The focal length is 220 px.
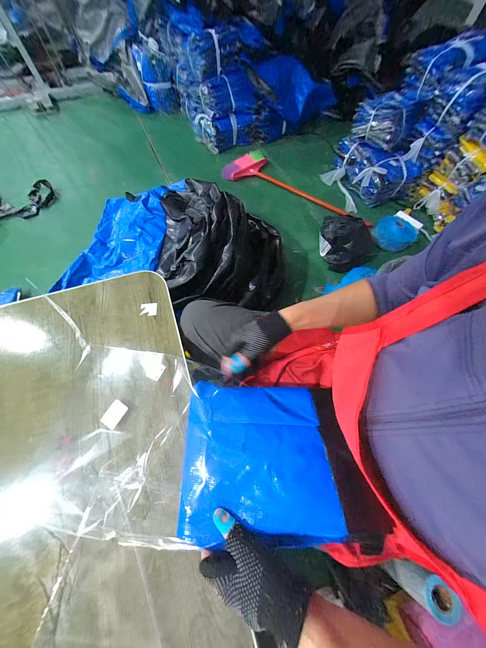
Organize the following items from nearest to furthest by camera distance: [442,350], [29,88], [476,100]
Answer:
[442,350] < [476,100] < [29,88]

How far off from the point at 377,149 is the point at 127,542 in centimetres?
188.9

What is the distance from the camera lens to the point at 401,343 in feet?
0.719

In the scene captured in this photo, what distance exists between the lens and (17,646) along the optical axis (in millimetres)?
267

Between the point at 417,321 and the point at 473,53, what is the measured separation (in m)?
1.922

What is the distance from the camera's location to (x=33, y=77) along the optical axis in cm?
159.7

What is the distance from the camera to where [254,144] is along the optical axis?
1.632 m

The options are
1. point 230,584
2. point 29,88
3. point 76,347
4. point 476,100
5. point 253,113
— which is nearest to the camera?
point 230,584

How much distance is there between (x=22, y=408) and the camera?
379 mm

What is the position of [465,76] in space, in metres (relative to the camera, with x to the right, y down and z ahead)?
(1.074, -1.193, 1.073)

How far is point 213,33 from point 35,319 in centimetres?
145.2

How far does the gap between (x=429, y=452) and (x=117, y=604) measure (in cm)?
41.4

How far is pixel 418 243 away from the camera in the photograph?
117.7 centimetres

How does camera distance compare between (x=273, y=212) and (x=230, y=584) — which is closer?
(x=230, y=584)

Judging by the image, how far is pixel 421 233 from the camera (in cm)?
121.3

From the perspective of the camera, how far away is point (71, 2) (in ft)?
4.600

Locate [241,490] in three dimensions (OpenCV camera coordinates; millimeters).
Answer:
(-2, 215, 288)

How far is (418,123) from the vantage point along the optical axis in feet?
4.060

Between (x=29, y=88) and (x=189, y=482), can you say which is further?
(x=29, y=88)

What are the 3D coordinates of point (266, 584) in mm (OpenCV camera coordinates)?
(24, 265, 226)

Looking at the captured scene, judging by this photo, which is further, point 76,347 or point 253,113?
point 253,113

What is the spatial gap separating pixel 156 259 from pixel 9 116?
192.2cm

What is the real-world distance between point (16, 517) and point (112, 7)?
233.8 cm
